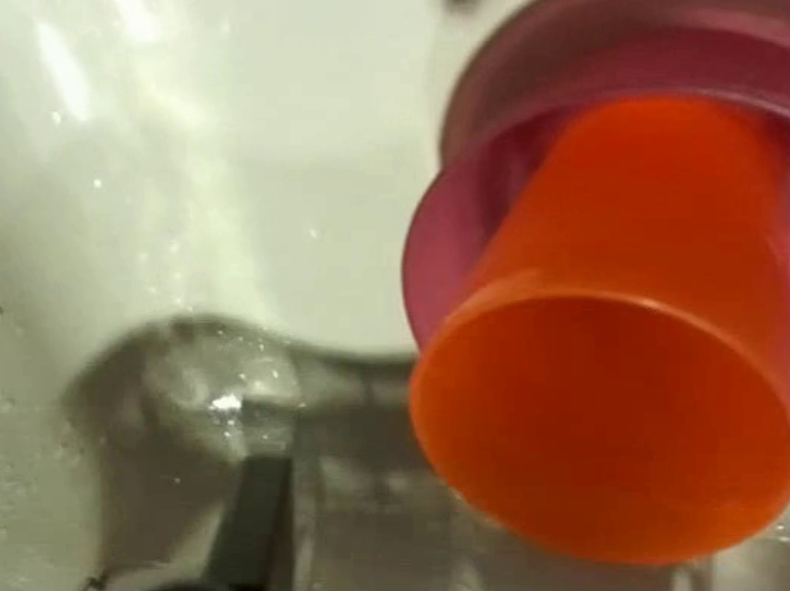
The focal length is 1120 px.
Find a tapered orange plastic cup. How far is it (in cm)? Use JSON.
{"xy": [601, 389], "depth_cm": 22.6}
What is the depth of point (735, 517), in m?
0.21
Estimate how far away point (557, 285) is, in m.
0.19
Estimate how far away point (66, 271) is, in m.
0.33
